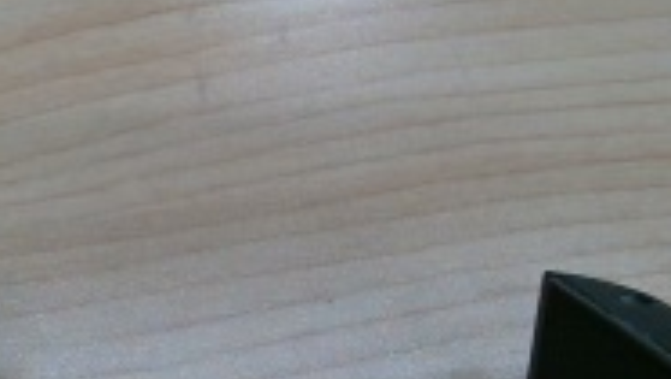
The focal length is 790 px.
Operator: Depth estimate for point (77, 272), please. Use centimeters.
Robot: about 10.9 centimeters
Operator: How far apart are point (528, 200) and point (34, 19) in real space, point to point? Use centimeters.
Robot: about 8.9 centimeters
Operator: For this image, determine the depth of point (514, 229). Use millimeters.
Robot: about 126 millimeters
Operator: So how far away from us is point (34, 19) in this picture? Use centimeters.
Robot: about 13.6 centimeters
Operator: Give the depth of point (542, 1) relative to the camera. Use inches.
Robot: about 6.2 inches
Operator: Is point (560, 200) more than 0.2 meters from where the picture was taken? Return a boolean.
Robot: false
